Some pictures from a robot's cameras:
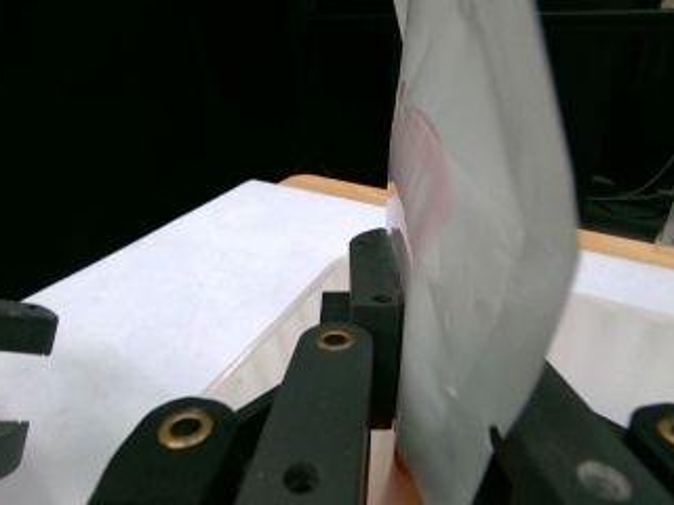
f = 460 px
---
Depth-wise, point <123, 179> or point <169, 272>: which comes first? point <169, 272>
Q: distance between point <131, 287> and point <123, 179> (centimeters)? 73.1
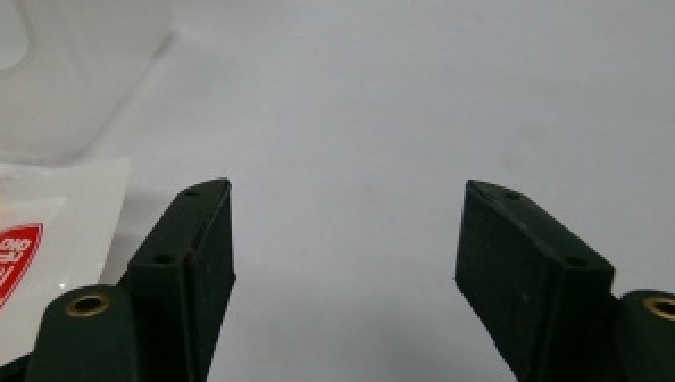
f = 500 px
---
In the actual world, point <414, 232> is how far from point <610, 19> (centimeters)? 17.8
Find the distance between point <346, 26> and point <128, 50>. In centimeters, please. 11.9
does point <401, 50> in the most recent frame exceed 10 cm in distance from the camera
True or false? true
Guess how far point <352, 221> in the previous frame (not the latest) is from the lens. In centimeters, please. 42.7
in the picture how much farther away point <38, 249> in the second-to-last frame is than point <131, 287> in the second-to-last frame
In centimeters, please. 52.4
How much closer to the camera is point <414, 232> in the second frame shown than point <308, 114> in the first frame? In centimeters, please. 121.7
